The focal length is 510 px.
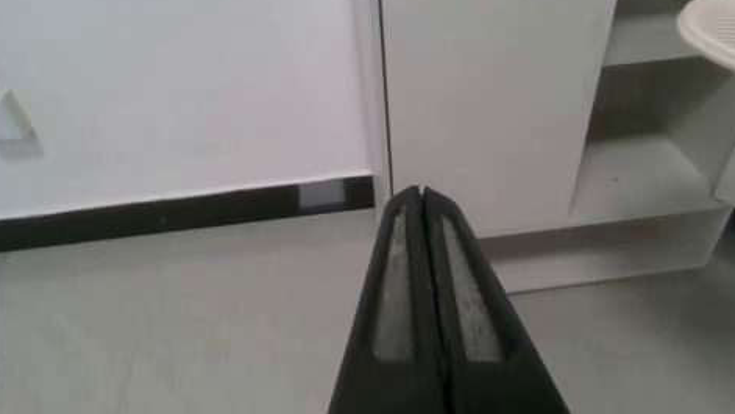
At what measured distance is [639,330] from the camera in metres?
0.684

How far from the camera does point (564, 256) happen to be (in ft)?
2.480

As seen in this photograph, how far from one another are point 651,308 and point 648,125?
0.932 ft

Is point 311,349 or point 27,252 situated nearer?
point 311,349

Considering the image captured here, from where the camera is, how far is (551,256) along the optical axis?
75.4 cm

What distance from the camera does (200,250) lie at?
0.834 m

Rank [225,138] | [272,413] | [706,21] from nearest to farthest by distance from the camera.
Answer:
[706,21] < [272,413] < [225,138]

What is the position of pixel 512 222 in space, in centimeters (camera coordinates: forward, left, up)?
(64.3, -18.3, -2.0)

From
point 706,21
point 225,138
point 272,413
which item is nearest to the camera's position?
point 706,21

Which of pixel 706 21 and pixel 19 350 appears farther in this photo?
pixel 19 350

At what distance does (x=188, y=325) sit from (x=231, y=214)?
0.209m

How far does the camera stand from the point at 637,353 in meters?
0.656

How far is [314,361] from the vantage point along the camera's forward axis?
67.3 cm

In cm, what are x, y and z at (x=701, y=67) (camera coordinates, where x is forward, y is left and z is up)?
(66.4, -43.9, 18.3)

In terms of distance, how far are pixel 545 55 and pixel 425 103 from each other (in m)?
0.127

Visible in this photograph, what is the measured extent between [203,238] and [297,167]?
198 mm

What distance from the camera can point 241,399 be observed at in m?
0.637

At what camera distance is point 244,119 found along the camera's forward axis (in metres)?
0.776

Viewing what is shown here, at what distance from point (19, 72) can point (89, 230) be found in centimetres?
26.5

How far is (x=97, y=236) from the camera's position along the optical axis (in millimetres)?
855

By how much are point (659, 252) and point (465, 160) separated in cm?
40.2

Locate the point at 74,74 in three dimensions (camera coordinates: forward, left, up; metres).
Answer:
(0.712, 0.405, 0.182)
